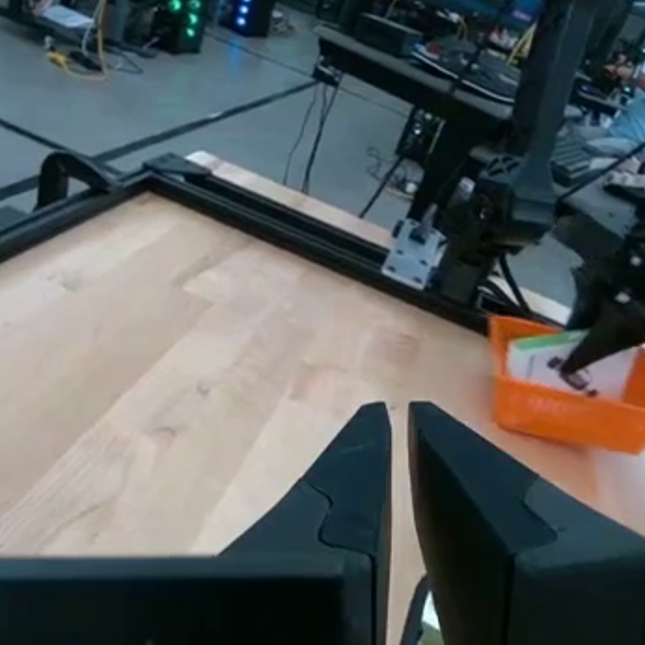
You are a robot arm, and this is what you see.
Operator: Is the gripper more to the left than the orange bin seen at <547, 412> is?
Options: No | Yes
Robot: Yes
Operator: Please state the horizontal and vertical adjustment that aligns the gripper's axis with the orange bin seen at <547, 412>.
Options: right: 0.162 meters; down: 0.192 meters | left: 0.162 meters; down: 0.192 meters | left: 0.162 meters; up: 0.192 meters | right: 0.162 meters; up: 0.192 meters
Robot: right: 0.162 meters; down: 0.192 meters
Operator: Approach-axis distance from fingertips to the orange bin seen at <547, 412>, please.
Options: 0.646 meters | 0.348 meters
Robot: 0.348 meters
